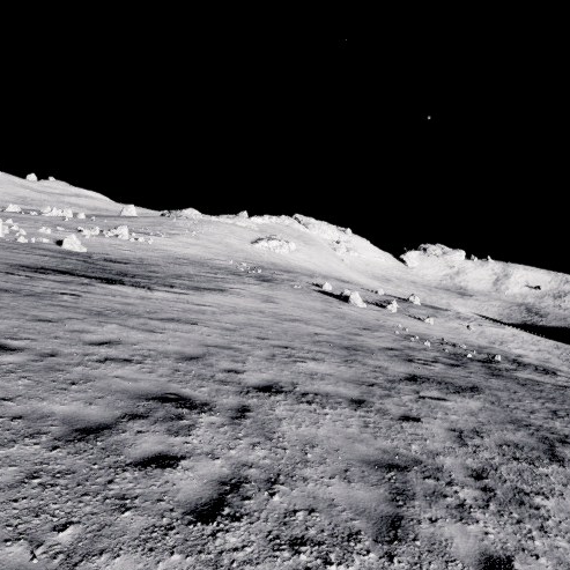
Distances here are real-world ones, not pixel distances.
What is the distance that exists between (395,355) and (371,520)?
11.1 metres

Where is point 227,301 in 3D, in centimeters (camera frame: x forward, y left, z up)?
(1981, 320, -94)

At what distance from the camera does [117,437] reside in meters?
4.89

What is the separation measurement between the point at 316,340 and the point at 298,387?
19.4ft

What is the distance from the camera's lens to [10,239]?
25982mm

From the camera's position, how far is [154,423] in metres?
5.49

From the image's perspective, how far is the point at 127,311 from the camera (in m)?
12.3

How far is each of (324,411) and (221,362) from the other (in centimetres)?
292

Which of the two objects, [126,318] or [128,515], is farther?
[126,318]

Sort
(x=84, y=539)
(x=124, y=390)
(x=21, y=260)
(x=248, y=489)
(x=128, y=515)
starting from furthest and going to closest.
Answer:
1. (x=21, y=260)
2. (x=124, y=390)
3. (x=248, y=489)
4. (x=128, y=515)
5. (x=84, y=539)

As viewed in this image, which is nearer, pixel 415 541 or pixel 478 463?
pixel 415 541

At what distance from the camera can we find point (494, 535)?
4.85m

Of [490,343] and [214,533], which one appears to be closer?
[214,533]

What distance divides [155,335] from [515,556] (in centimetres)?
874

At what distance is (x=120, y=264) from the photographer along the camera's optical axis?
2594 centimetres

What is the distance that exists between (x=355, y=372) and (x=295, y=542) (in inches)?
295

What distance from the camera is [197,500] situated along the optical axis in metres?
4.08

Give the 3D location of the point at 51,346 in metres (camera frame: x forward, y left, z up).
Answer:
(7.61, 5.11, -1.36)

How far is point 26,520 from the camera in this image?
10.5 ft

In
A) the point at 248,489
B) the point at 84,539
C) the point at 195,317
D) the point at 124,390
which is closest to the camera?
the point at 84,539

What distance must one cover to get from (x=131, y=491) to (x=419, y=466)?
15.1 feet

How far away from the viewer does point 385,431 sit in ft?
24.1

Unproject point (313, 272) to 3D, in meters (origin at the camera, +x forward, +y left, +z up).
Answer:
(64.49, -4.70, 1.94)
